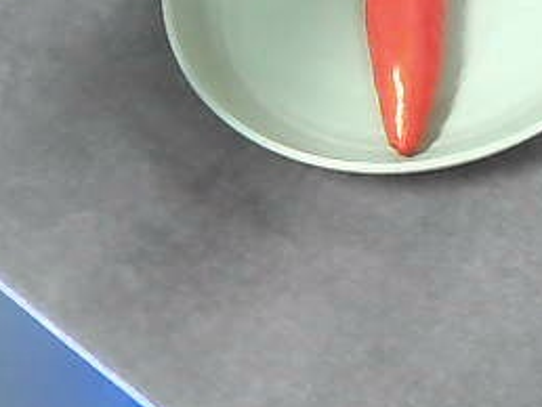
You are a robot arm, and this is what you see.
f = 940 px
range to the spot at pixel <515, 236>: 34.2 cm
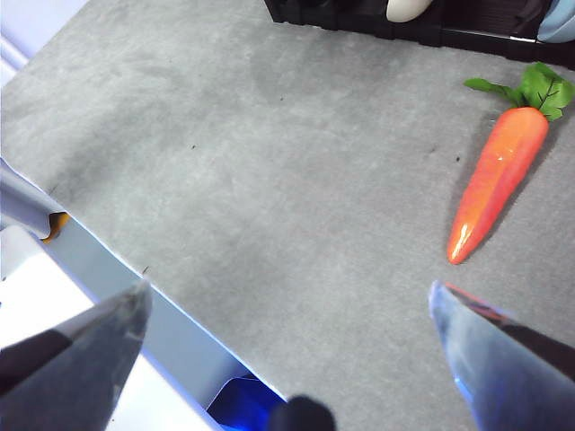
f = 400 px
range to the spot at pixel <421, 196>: 36.3 cm
